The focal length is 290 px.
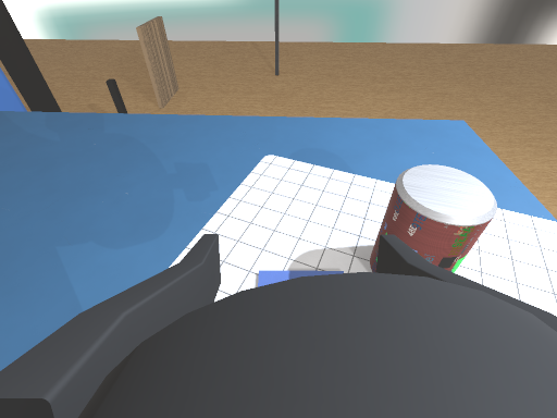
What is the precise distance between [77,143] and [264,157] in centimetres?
32.8

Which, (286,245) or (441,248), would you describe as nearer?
(441,248)

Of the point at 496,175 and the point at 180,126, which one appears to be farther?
the point at 180,126

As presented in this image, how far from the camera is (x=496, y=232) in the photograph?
0.34m

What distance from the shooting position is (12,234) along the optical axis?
0.34m

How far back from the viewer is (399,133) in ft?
1.71

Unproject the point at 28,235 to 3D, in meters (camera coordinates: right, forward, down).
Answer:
(-0.295, 0.340, 0.031)

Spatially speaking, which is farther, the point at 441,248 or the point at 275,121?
the point at 275,121

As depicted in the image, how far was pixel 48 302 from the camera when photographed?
10.90 inches

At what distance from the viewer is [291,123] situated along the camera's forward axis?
0.55m

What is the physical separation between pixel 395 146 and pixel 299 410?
52.2 centimetres

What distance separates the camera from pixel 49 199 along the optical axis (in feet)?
1.27

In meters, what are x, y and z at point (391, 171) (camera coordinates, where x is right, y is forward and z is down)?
(0.170, 0.434, -0.057)

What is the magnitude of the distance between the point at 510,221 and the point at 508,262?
74 mm

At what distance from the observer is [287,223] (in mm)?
353

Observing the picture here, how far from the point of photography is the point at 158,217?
14.26 inches

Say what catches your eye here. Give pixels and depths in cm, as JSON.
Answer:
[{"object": "can", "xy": [437, 213], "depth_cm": 20.7}]

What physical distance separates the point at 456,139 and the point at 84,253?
582 mm
